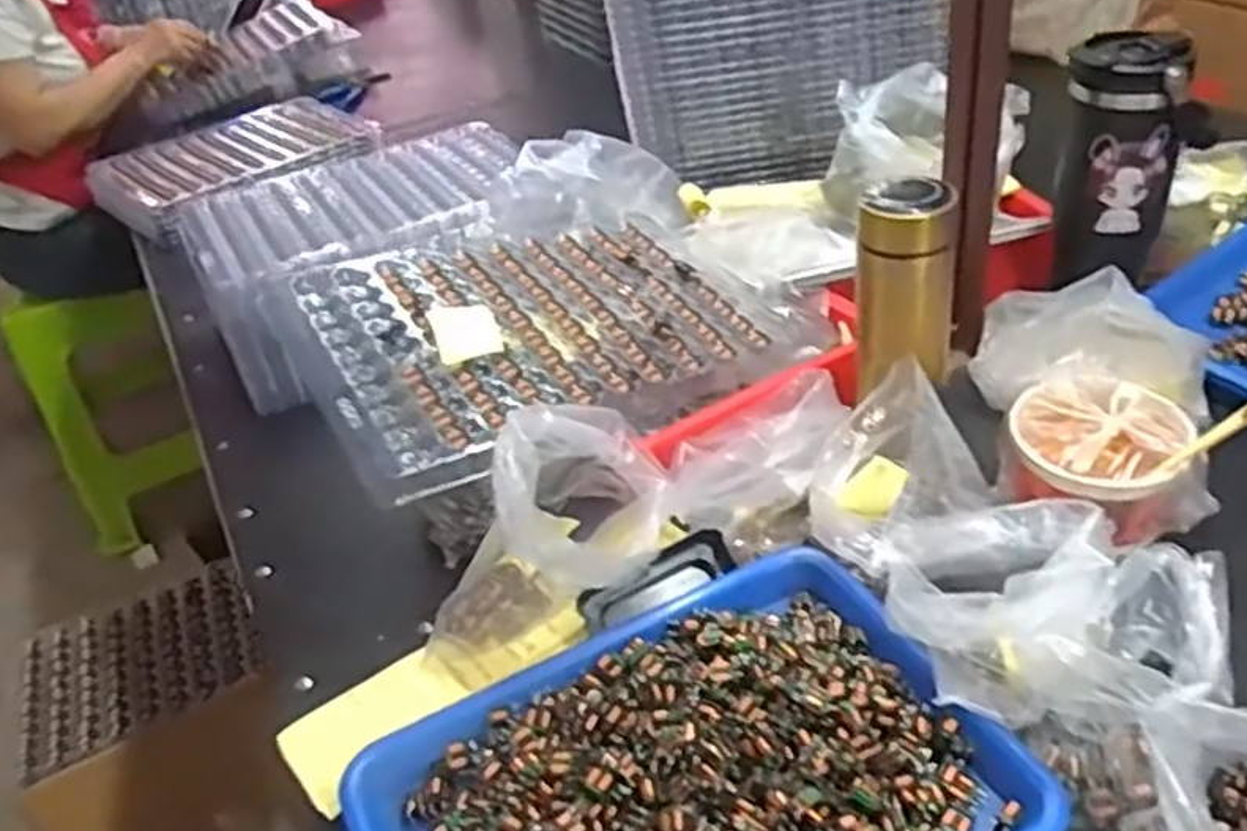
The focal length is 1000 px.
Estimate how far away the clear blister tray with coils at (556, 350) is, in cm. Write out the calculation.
Opposite edges: (342, 448), (813, 303)
True size ≈ 38.6 cm
Size in the image = sqrt((813 - 342)^2 + (448 - 303)^2) = 493 px
Distance from the camera = focal length * true size / size in the image = 1000 * 38.6 / 493 = 78.3 cm
